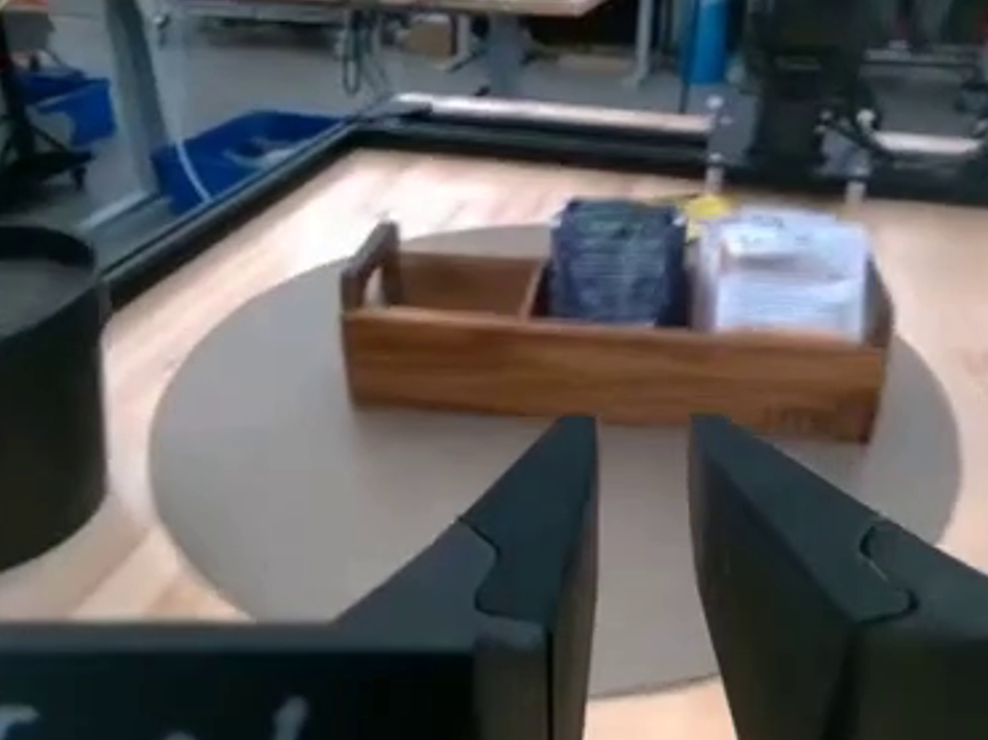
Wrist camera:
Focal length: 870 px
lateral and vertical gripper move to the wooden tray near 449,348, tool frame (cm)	left 6.4, then down 9.3
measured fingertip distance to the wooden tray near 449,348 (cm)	28.3
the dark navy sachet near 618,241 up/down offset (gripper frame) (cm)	down 5.7
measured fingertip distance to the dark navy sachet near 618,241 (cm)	31.2
